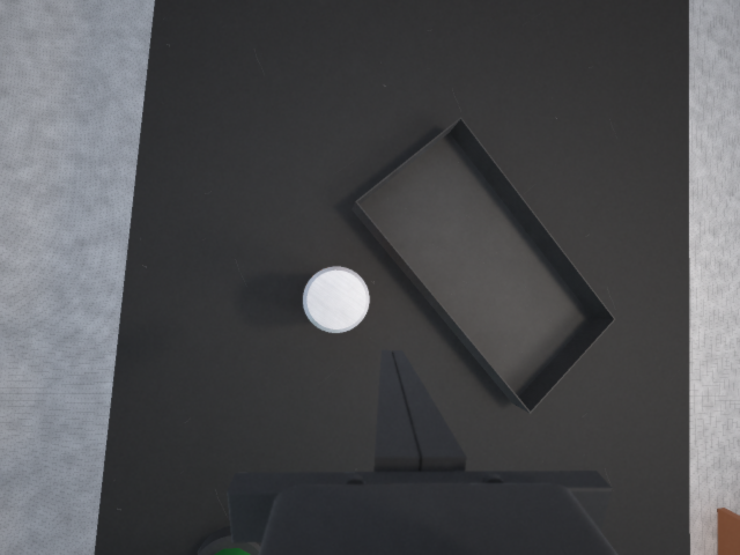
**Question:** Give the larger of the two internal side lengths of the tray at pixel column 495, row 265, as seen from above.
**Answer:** 37.6 centimeters.

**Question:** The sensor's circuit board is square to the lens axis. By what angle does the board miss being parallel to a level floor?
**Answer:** 11 deg.

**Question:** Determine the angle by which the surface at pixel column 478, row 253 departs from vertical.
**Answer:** 90 deg.

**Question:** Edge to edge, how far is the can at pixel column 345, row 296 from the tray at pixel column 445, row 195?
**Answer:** 7.0 centimeters.

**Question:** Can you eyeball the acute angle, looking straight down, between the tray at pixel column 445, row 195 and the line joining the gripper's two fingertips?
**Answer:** 48 deg.

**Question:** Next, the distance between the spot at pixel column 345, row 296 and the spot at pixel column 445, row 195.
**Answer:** 25.1 centimeters.

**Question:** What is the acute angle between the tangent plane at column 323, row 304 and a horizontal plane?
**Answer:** 0 deg.

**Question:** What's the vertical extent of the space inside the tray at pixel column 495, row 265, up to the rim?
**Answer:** 3.6 centimeters.

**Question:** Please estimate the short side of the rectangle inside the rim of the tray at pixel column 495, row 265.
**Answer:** 19.4 centimeters.

